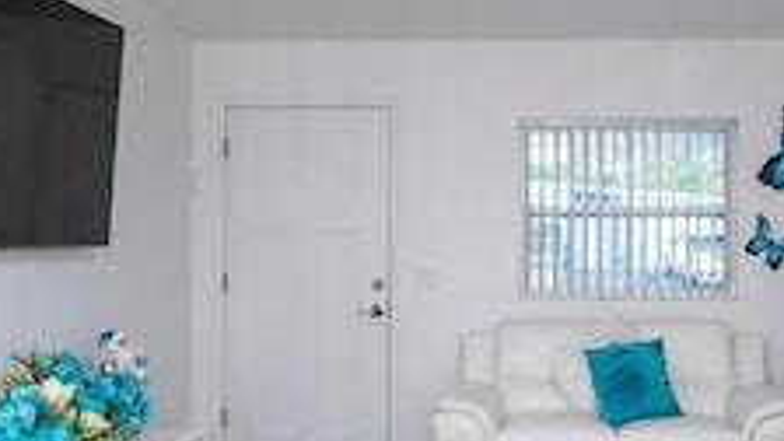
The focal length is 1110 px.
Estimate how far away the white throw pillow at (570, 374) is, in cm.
533.0
